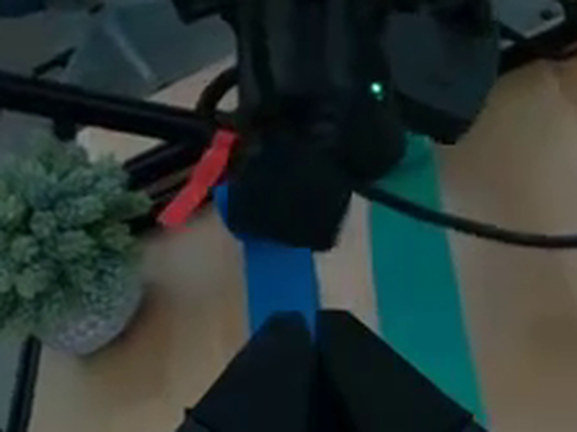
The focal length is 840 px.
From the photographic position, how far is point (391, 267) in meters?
0.54

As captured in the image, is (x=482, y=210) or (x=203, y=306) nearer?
(x=482, y=210)

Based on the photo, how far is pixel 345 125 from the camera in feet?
1.02

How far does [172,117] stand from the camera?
605mm

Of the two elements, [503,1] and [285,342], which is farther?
[503,1]

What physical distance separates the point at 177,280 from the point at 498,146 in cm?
24.9

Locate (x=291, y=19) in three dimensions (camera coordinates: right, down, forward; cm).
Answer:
(0.0, -7.3, 30.9)

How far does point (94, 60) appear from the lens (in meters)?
2.43

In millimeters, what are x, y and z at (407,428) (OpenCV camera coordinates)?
(10, 18, 72)

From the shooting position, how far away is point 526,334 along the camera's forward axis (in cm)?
46.5

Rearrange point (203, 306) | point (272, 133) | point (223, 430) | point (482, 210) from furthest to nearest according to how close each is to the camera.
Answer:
point (203, 306) → point (482, 210) → point (272, 133) → point (223, 430)

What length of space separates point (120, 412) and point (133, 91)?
5.851ft

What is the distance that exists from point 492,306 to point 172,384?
8.55 inches

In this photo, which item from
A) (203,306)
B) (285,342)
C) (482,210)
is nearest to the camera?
(285,342)

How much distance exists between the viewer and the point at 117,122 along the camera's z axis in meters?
0.60

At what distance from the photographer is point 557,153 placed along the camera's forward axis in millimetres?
536

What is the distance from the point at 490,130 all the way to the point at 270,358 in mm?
512

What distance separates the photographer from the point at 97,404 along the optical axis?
58.1 centimetres

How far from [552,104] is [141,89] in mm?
1802

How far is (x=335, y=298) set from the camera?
1.789ft

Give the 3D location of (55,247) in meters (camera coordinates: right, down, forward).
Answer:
(-0.152, 0.020, 0.531)

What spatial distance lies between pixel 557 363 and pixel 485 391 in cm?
4.0
